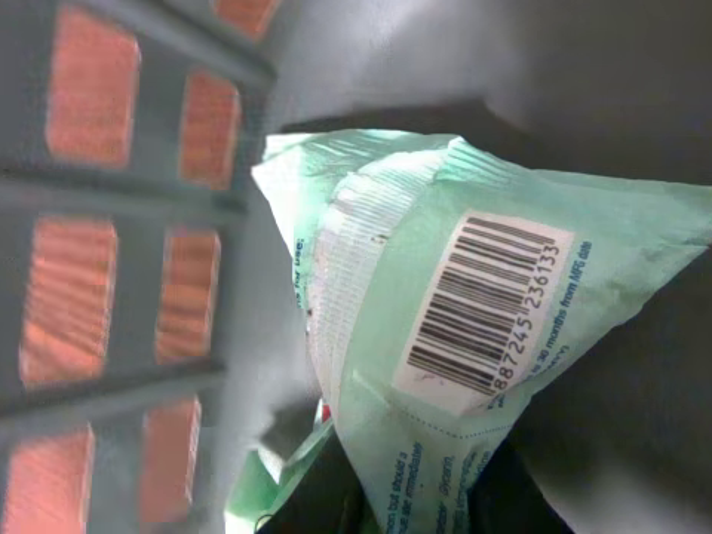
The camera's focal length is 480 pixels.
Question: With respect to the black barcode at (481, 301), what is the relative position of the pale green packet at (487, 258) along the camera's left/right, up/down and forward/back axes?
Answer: 0.1 centimetres to the right, 0.6 centimetres up, 0.1 centimetres forward.

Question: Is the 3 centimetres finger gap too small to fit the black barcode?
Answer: No.

